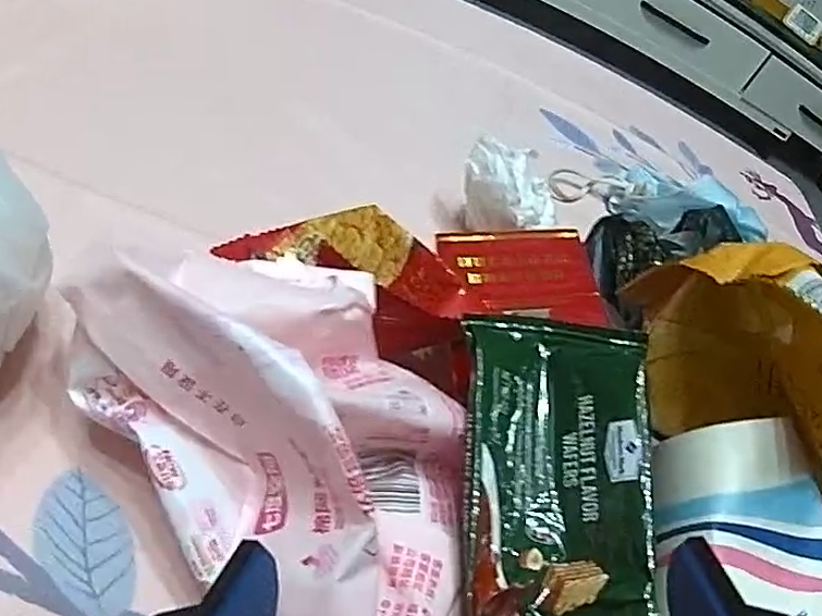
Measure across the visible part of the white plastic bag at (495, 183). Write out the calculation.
True size ≈ 3.4 cm
Endpoints: (464, 183), (547, 183)
Size in the image = 547 − 464 = 83 px
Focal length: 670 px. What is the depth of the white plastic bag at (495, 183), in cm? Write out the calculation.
Distance = focal length × true size ÷ size in the image = 670 × 3.4 ÷ 83 = 27.4 cm
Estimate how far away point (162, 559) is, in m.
0.153
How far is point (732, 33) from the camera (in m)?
1.617
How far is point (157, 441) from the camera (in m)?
0.139
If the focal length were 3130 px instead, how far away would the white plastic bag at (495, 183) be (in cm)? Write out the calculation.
Distance = focal length × true size ÷ size in the image = 3130 × 3.4 ÷ 83 = 128.2 cm
